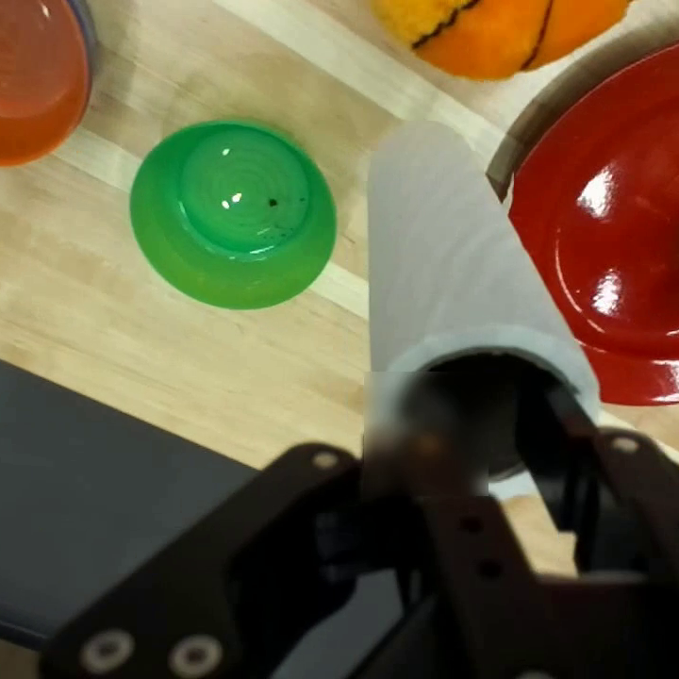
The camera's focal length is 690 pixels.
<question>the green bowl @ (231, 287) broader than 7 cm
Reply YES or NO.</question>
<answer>YES</answer>
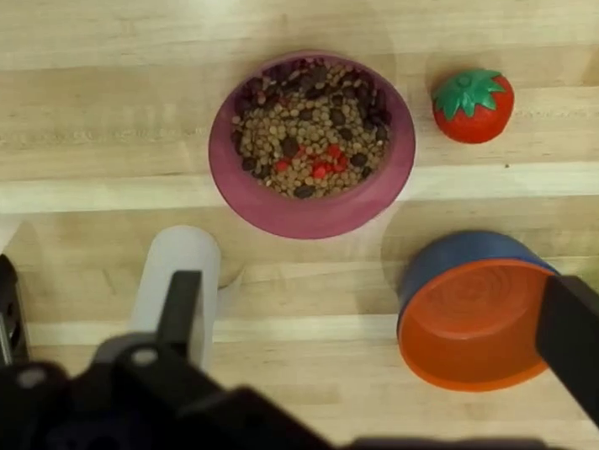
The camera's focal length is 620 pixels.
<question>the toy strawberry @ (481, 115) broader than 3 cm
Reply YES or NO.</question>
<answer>YES</answer>
